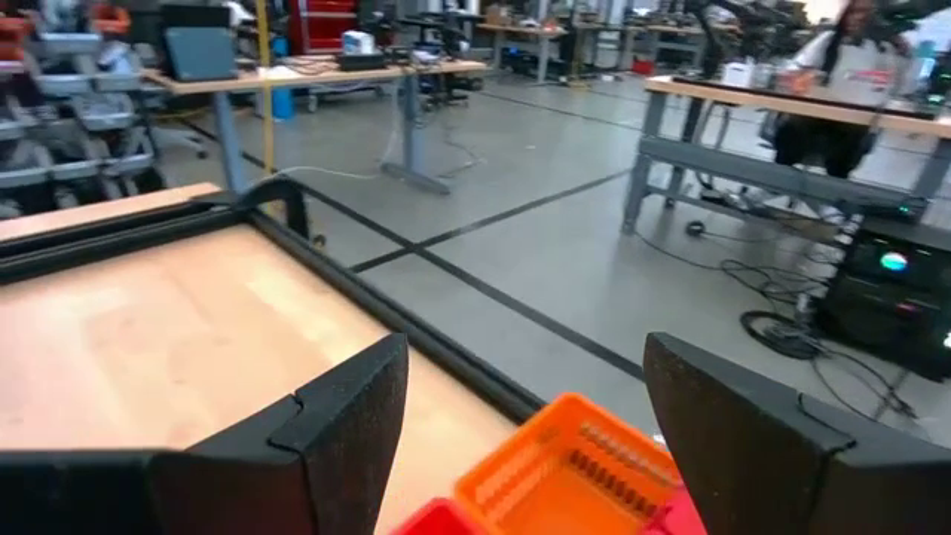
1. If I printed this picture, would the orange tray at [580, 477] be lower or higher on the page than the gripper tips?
Lower.
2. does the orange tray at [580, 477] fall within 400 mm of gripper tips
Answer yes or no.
Yes.
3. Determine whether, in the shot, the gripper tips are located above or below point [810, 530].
Above.
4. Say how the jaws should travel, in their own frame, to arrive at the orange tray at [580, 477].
Right by 56 mm, down by 182 mm, forward by 150 mm.
